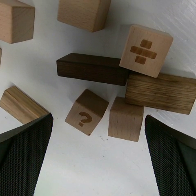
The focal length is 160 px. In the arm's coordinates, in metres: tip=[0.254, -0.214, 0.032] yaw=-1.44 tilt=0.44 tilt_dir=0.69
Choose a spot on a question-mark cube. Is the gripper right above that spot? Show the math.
Question-mark cube: at (86, 111)
Spot straight below the gripper: (98, 117)
Offset right in the image ≈ -0.011 m
Offset up in the image ≈ 0.006 m
Image right, in the arm's axes = (cos(yaw), sin(yaw)) = (cos(-1.44), sin(-1.44)) = (0.130, -0.991)
Image up, in the arm's axes = (-sin(yaw), cos(yaw)) = (0.991, 0.130)
Move = offset right × image right + offset up × image up = -0.011 × (0.130, -0.991) + 0.006 × (0.991, 0.130) = (0.005, 0.012) m
Target = tip + move = (0.254, -0.214) + (0.005, 0.012) = (0.259, -0.202) m
Length of the move = √(0.005² + 0.012²) = 0.013 m
Lined up (within 0.02 m)? 0.013 < 0.02, so yes
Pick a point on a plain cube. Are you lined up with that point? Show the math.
Plain cube: at (125, 119)
Spot straight below the gripper: (98, 117)
Offset right in the image ≈ 0.026 m
Offset up in the image ≈ 0.005 m
Image right, in the arm's axes = (cos(yaw), sin(yaw)) = (cos(-1.44), sin(-1.44)) = (0.130, -0.991)
Image up, in the arm's axes = (-sin(yaw), cos(yaw)) = (0.991, 0.130)
Move = offset right × image right + offset up × image up = 0.026 × (0.130, -0.991) + 0.005 × (0.991, 0.130) = (0.008, -0.025) m
Target = tip + move = (0.254, -0.214) + (0.008, -0.025) = (0.262, -0.239) m
Length of the move = √(0.008² + (-0.025)²) = 0.026 m
Lined up (within 0.02 m)? 0.026 ≥ 0.02, so no
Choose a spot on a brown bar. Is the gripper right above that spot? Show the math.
Brown bar: at (163, 93)
Spot straight below the gripper: (98, 117)
Offset right in the image ≈ 0.054 m
Offset up in the image ≈ 0.026 m
Image right, in the arm's axes = (cos(yaw), sin(yaw)) = (cos(-1.44), sin(-1.44)) = (0.130, -0.991)
Image up, in the arm's axes = (-sin(yaw), cos(yaw)) = (0.991, 0.130)
Move = offset right × image right + offset up × image up = 0.054 × (0.130, -0.991) + 0.026 × (0.991, 0.130) = (0.033, -0.050) m
Target = tip + move = (0.254, -0.214) + (0.033, -0.050) = (0.287, -0.264) m
Length of the move = √(0.033² + (-0.050)²) = 0.060 m
Lined up (within 0.02 m)? 0.060 ≥ 0.02, so no
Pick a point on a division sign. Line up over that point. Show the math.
Division sign: at (145, 51)
Spot straight below the gripper: (98, 117)
Offset right in the image ≈ 0.035 m
Offset up in the image ≈ 0.064 m
Image right, in the arm's axes = (cos(yaw), sin(yaw)) = (cos(-1.44), sin(-1.44)) = (0.130, -0.991)
Image up, in the arm's axes = (-sin(yaw), cos(yaw)) = (0.991, 0.130)
Move = offset right × image right + offset up × image up = 0.035 × (0.130, -0.991) + 0.064 × (0.991, 0.130) = (0.068, -0.026) m
Target = tip + move = (0.254, -0.214) + (0.068, -0.026) = (0.322, -0.240) m
Length of the move = √(0.068² + (-0.026)²) = 0.073 m
Lined up already (within 0.02 m)? 0.073 ≥ 0.02, so no
